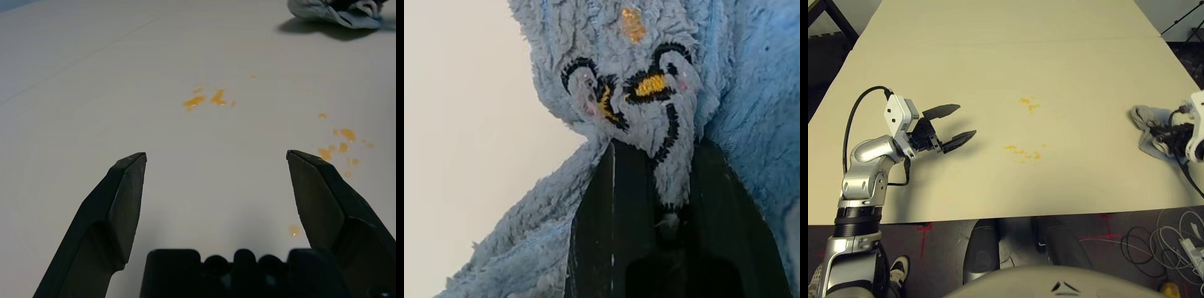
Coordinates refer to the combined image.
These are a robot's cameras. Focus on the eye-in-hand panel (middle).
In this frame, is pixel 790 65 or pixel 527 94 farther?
pixel 527 94

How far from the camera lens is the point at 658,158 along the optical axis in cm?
10.3

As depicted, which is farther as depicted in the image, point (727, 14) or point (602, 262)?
point (727, 14)

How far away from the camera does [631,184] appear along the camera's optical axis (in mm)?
96

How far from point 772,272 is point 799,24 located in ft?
0.204

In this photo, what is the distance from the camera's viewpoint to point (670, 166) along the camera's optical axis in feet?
0.336

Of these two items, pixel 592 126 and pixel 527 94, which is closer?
pixel 592 126

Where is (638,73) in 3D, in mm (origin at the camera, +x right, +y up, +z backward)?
(9, 18, -105)

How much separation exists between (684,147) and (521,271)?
0.048 m

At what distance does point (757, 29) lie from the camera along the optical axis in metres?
0.109

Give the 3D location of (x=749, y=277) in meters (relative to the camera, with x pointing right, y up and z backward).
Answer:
(0.025, -0.021, -0.075)

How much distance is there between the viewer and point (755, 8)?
11.0 centimetres

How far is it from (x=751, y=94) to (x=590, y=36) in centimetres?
4.3

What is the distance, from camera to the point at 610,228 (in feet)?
0.280

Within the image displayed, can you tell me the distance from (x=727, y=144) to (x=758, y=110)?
0.012 metres

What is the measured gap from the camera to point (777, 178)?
11.1 centimetres

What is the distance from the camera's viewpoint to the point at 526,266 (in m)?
0.108
